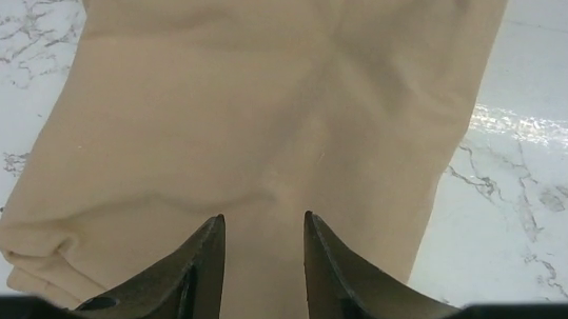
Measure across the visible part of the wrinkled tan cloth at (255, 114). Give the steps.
Actual span ≈ 21.2 cm
Edge pixels: (78, 49), (438, 181)
Span in the image = sqrt((438 - 78)^2 + (181 - 49)^2) = 383 px
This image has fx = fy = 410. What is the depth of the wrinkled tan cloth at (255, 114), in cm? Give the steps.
Distance = focal length * actual span / span in the image = 410 * 21.2 / 383 = 22.7 cm
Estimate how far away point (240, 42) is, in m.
0.219
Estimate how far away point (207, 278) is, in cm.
10.7
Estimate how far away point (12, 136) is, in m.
0.272
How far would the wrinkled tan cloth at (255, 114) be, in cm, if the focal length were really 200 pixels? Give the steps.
Distance = focal length * actual span / span in the image = 200 * 21.2 / 383 = 11.1 cm
